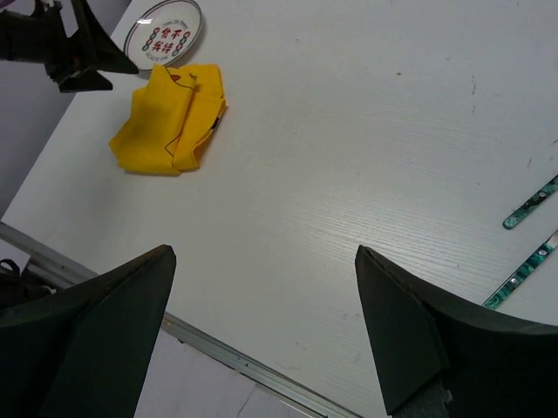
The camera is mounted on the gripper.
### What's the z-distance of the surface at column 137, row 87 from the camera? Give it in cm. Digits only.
73.2

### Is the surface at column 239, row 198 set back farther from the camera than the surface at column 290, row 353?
yes

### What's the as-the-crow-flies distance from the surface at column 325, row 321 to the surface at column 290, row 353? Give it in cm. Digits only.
6.3

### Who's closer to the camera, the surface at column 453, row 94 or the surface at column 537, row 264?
surface at column 537, row 264

